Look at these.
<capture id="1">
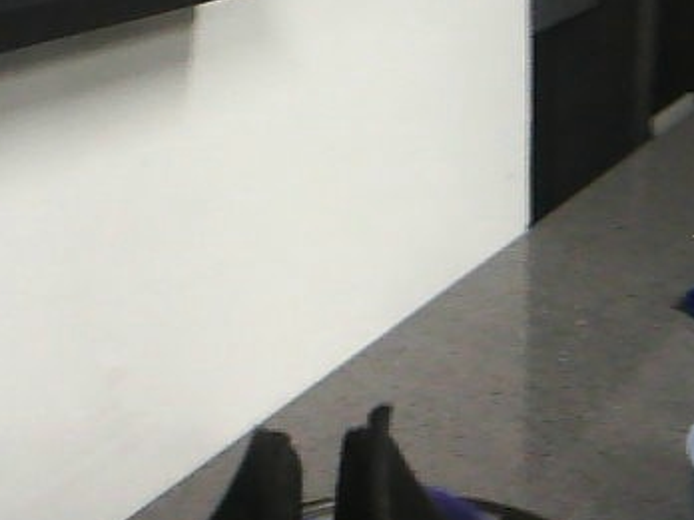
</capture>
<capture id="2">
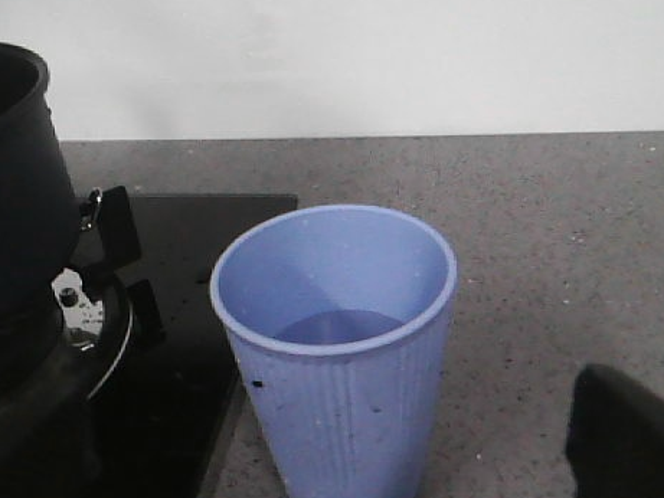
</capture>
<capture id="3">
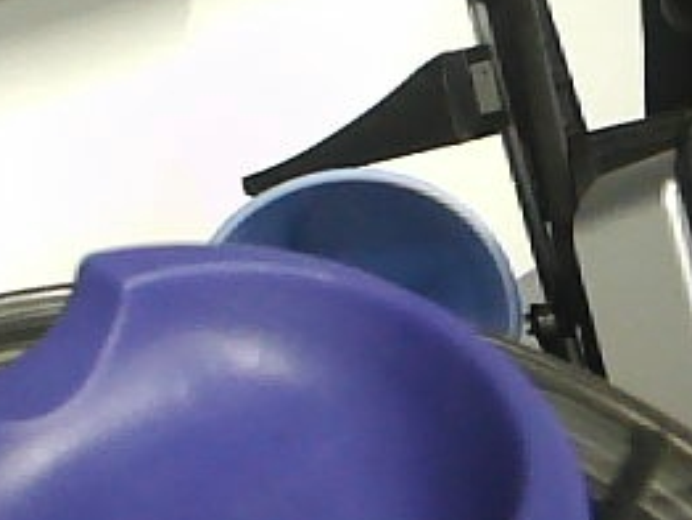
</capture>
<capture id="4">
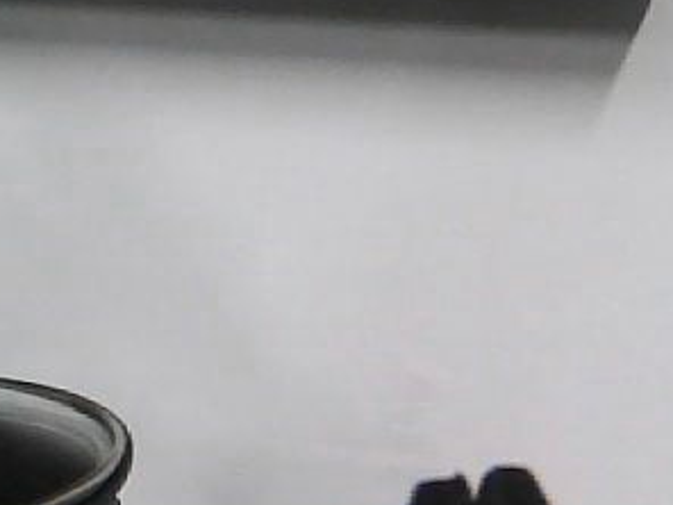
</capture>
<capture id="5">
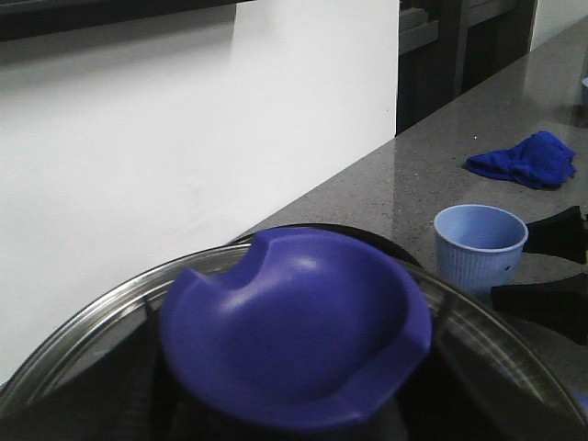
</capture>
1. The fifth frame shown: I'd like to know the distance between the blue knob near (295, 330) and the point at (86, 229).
Roughly 419 mm.
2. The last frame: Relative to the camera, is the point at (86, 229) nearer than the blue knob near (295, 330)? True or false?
False.
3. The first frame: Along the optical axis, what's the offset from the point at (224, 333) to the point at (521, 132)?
Roughly 269 mm.
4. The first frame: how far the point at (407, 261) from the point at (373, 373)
Roughly 106 mm.
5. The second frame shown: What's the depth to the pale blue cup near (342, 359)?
Roughly 206 mm.
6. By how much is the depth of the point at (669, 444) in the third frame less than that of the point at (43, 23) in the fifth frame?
157 mm.
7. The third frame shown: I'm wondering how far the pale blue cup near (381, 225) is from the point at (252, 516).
Roughly 237 mm.
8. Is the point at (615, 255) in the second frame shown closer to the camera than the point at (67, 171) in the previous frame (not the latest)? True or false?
True.
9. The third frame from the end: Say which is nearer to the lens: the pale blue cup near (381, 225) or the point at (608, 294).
The point at (608, 294).
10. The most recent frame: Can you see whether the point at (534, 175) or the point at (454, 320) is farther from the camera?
The point at (534, 175).
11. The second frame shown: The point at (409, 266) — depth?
Roughly 264 mm.
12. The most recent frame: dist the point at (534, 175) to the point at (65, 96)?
Roughly 643 mm.
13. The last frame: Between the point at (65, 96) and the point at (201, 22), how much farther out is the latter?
Roughly 93 mm.
